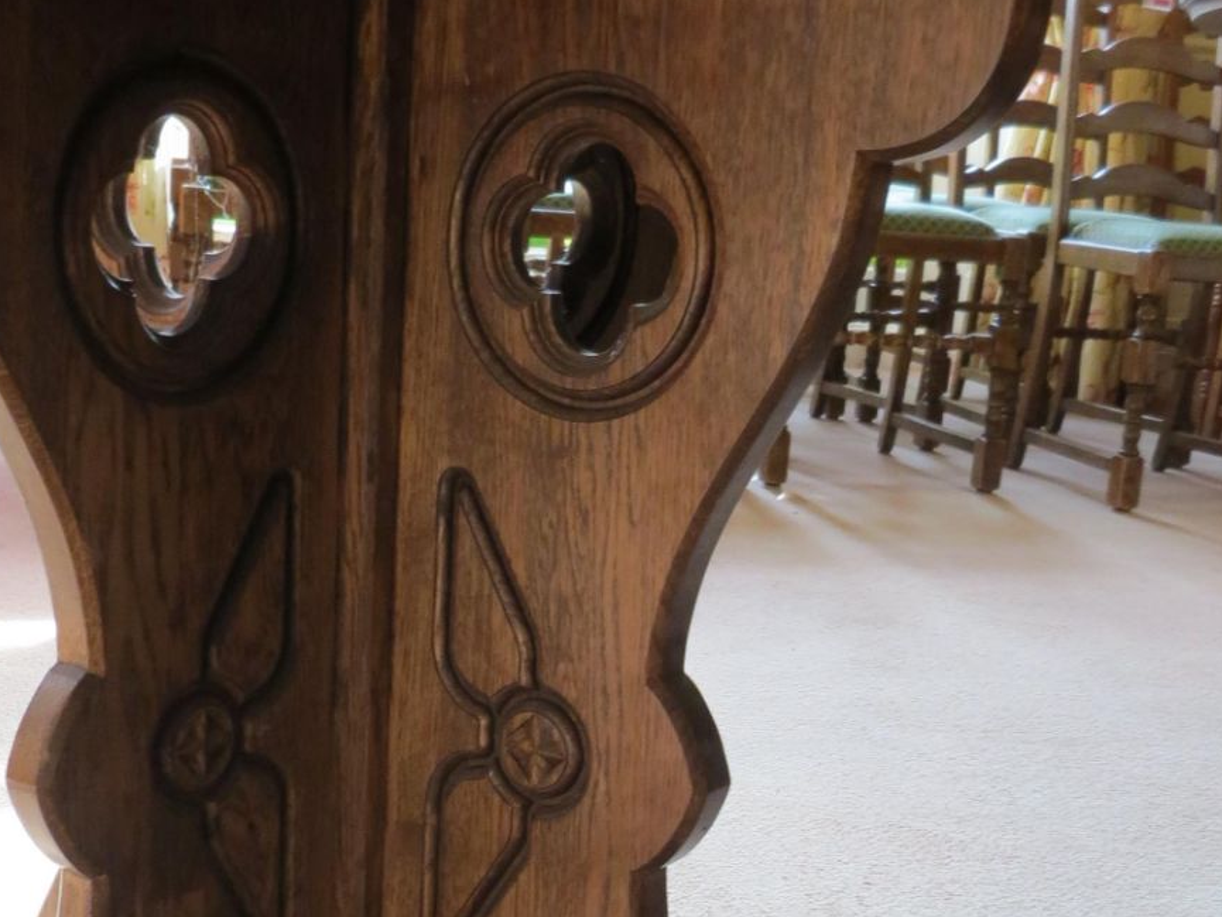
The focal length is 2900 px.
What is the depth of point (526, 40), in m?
1.336
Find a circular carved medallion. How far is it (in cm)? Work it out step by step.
Location: (584, 247)
Endpoints: (581, 79), (586, 418)
Span in pixels = √((586 - 581)² + (418 - 79)²) = 339 px
Physical span ≈ 15.8 cm
Distance = focal length × physical span / span in pixels = 2900 × 15.8 / 339 = 135.2 cm
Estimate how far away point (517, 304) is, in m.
1.359
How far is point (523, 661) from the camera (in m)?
1.394
